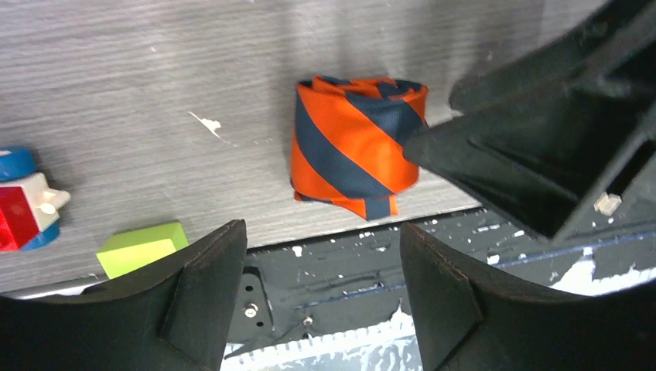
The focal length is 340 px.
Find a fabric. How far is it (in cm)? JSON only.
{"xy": [358, 115], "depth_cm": 17.2}
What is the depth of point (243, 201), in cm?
24.4
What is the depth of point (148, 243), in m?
0.22
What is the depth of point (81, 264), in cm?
24.7
